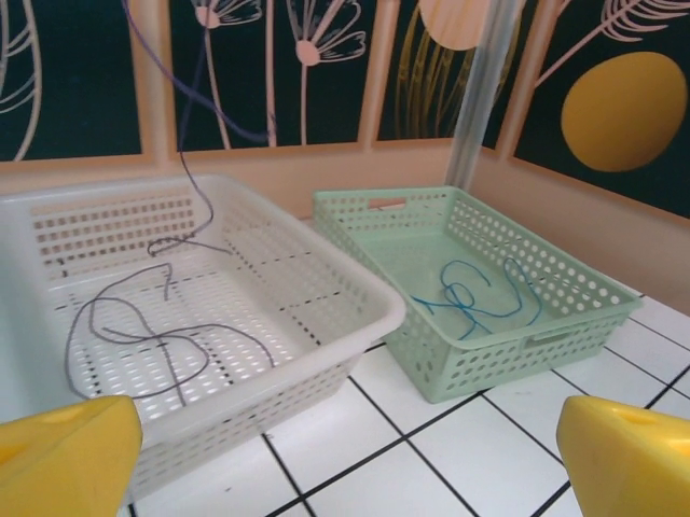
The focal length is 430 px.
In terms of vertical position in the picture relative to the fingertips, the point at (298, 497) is further down.
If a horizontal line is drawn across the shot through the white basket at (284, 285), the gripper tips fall below it.
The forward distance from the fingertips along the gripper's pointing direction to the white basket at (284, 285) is 12.8 inches.
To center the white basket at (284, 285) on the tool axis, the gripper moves 2.6 inches left and 6.0 inches down.
